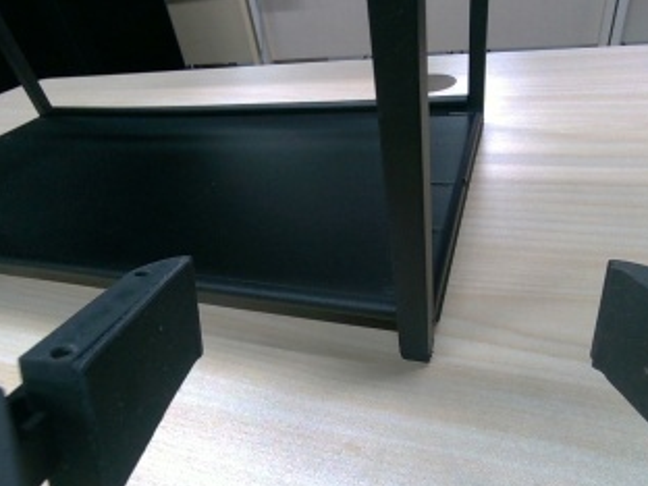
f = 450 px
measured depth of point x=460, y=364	0.203 meters.
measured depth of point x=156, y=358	0.078 meters.
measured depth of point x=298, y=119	0.439 meters.
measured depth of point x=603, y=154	0.336 meters.
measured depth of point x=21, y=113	0.646 meters.
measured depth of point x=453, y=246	0.269 meters.
